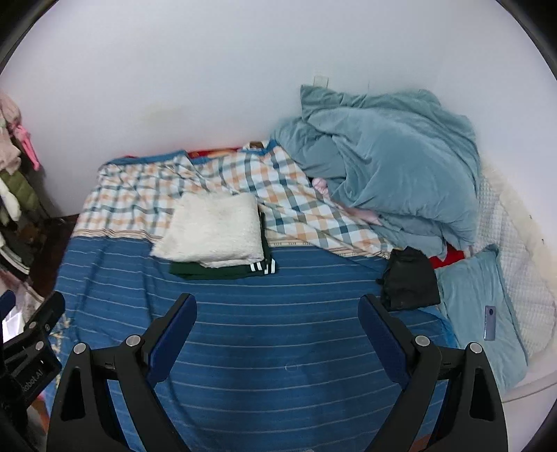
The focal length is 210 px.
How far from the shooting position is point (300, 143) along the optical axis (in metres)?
1.09

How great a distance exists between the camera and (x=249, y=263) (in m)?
0.78

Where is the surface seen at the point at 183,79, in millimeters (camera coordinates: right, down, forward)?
(-477, -803, 813)

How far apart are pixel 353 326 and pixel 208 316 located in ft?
1.56

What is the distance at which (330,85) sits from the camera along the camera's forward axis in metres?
0.95

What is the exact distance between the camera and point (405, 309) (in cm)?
68.6

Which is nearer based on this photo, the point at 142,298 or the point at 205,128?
the point at 142,298

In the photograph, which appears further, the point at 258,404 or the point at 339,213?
the point at 339,213

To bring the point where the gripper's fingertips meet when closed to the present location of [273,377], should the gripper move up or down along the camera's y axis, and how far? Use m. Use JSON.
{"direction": "down", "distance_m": 0.376}

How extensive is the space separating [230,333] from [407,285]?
68.5cm

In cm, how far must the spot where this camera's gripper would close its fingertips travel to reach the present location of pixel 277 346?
55.0

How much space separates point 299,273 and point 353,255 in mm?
255

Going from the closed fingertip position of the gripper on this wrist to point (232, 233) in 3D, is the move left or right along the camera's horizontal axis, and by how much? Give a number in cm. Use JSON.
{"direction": "left", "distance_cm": 16.4}

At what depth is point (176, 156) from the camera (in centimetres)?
108.7

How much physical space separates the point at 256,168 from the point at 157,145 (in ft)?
2.17

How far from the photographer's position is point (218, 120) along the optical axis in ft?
3.47

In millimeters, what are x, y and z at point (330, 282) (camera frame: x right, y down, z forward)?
(195, 170, 757)

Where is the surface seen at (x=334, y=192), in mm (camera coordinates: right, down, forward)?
(281, -211, 1011)

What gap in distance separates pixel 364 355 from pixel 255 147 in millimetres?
1200

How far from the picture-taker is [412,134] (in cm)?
72.2

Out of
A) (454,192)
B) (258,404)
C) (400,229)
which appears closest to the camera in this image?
(258,404)

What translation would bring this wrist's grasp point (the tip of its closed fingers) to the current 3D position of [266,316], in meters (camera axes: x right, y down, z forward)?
(-0.033, 0.219, 0.521)

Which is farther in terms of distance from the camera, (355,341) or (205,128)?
(205,128)

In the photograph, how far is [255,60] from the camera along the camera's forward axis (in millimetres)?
807

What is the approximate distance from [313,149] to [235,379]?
105.7 cm

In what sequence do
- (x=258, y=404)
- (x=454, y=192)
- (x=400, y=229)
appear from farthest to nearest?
(x=400, y=229), (x=454, y=192), (x=258, y=404)

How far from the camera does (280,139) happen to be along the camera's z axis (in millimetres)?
1168
